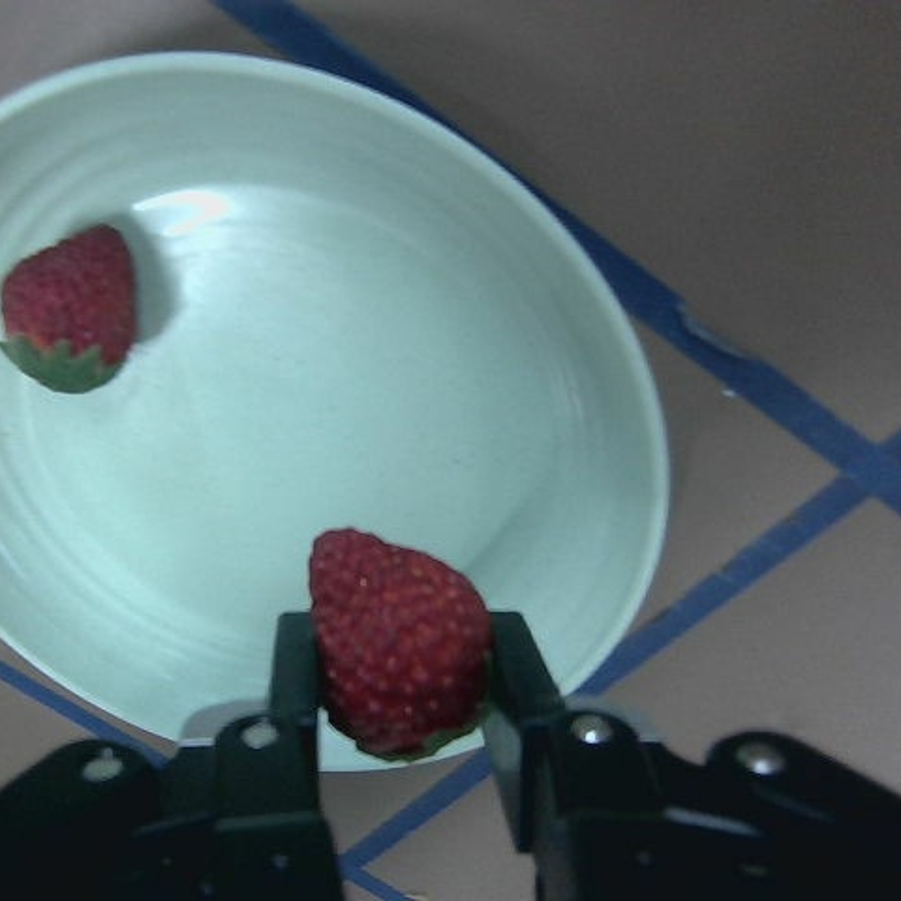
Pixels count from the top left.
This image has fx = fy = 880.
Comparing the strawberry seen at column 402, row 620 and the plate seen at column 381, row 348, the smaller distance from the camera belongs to the strawberry.
